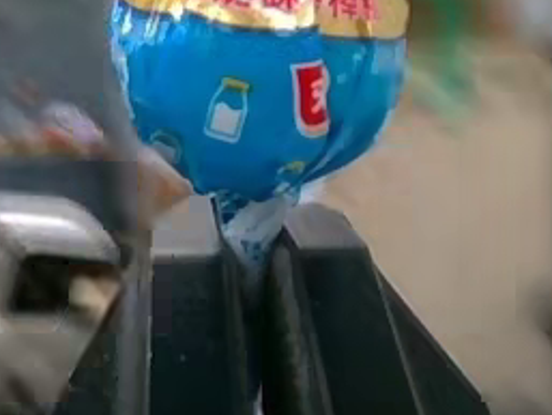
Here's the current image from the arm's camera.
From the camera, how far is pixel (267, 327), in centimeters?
7.6cm

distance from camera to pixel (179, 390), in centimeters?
6.4cm

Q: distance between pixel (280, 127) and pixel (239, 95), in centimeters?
0.5cm

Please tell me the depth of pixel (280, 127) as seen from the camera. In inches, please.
2.9in

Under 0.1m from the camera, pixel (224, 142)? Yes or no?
Yes

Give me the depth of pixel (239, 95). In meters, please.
0.073m

